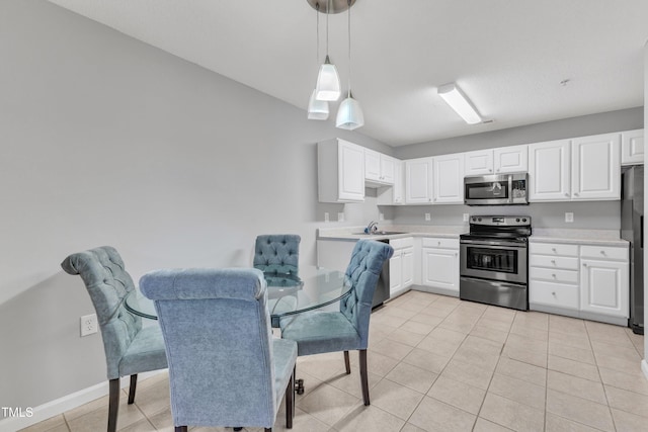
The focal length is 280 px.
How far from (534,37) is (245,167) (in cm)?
249

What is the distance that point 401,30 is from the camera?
6.33ft

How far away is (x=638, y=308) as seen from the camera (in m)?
2.74

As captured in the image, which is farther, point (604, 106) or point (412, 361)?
point (604, 106)

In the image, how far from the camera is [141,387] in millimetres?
1955

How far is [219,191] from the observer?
99.0 inches

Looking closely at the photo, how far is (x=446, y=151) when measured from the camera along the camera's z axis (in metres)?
4.58

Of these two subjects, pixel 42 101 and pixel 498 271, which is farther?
pixel 498 271

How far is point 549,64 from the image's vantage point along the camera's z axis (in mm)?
2324

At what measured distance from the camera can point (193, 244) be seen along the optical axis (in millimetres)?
2332

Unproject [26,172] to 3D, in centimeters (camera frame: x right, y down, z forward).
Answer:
(-170, -25, 161)

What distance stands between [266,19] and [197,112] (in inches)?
38.3

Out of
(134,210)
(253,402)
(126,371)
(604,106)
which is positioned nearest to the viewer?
(253,402)

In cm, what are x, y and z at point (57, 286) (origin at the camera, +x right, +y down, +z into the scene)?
(-162, 43, 171)

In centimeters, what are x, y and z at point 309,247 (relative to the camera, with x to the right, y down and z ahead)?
(-18, 38, 339)

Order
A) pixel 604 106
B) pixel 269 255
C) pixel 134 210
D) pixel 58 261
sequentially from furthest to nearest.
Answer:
pixel 604 106 > pixel 269 255 > pixel 134 210 > pixel 58 261

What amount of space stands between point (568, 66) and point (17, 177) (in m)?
3.98

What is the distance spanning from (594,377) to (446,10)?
2734 mm

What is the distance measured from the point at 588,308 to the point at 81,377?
4.60 meters

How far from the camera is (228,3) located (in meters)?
1.68

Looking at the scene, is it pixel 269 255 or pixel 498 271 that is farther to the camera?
pixel 498 271

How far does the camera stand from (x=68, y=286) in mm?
1750

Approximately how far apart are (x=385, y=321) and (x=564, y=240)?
2.24 metres
